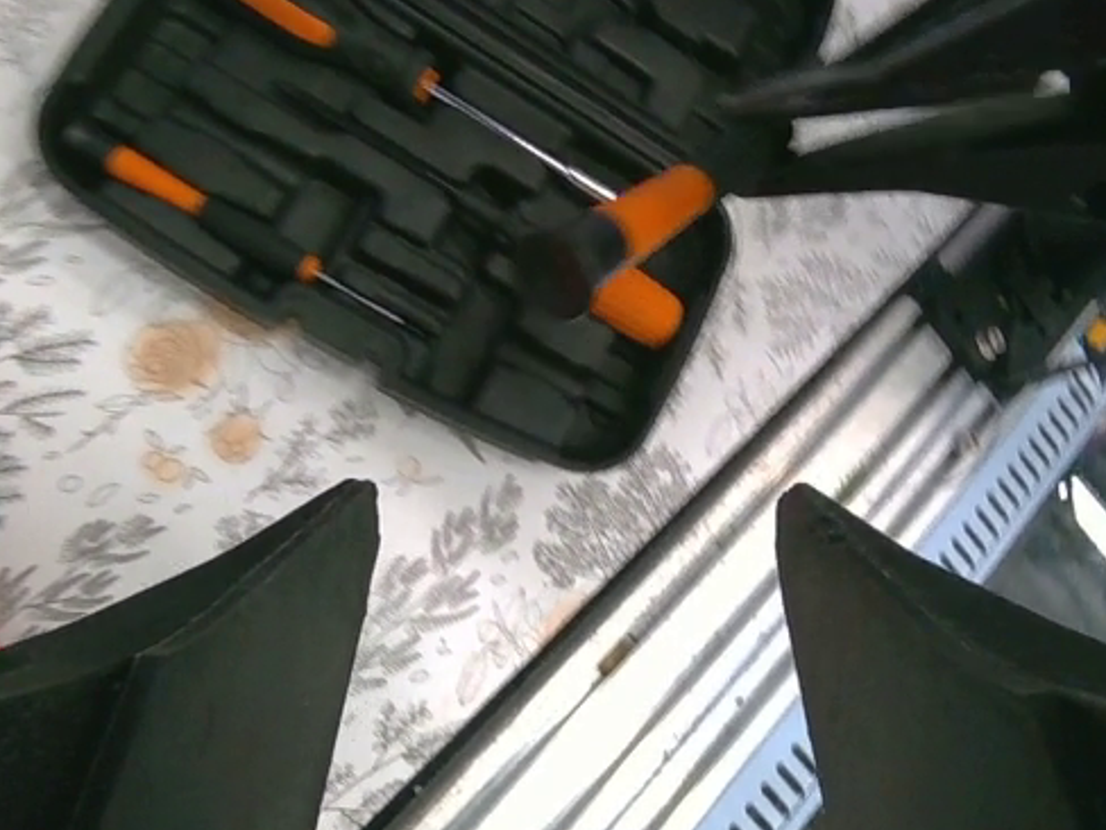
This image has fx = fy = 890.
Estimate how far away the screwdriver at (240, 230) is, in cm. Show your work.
Actual size ≈ 13.1 cm
Edge pixels: (70, 127), (397, 325)
Size in the image = √((397 - 70)² + (325 - 127)²) = 382 px
Distance from the camera = focal length · actual size / size in the image = 890 · 13.1 / 382 = 30.5 cm
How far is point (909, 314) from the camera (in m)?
0.454
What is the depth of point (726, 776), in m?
0.374
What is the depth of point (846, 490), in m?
0.422
